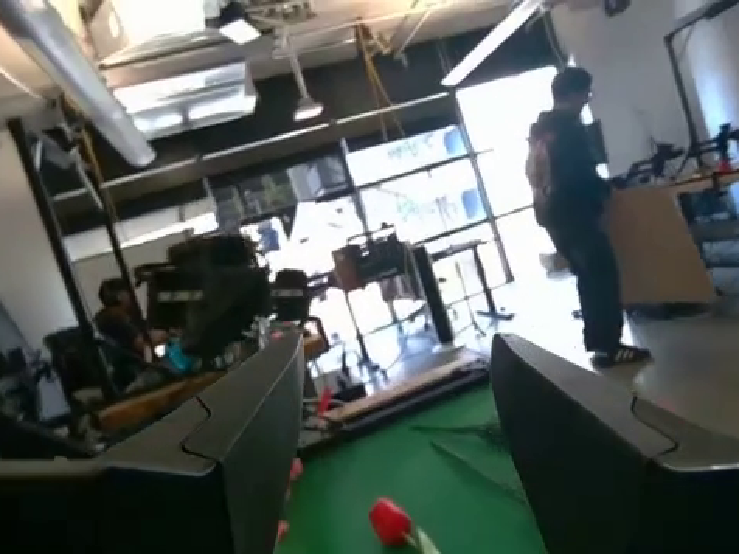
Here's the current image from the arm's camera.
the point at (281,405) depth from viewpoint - 0.08 m
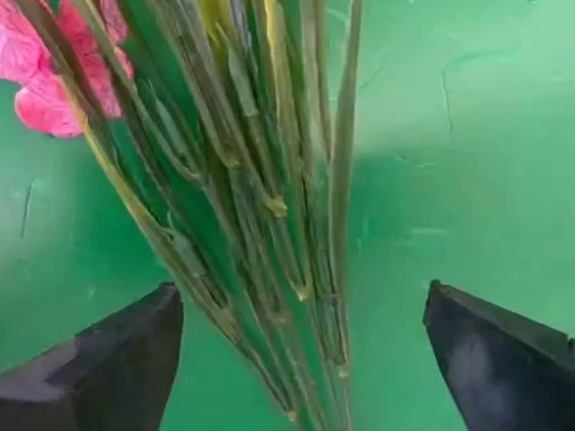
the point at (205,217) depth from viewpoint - 0.12 m
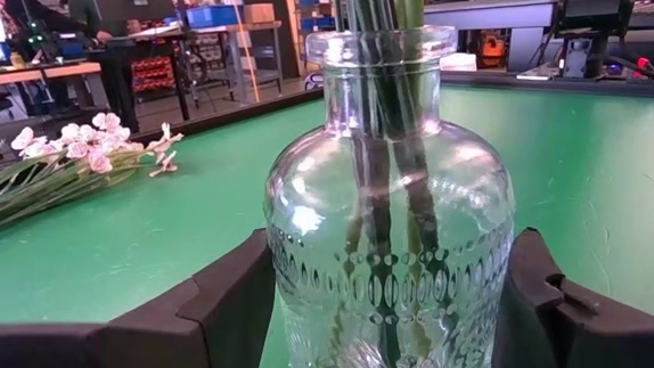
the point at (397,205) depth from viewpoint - 0.07 m
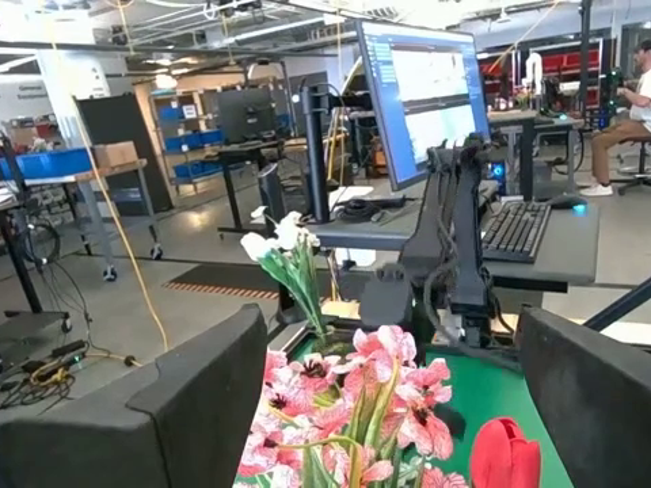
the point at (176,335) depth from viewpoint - 2.93 m
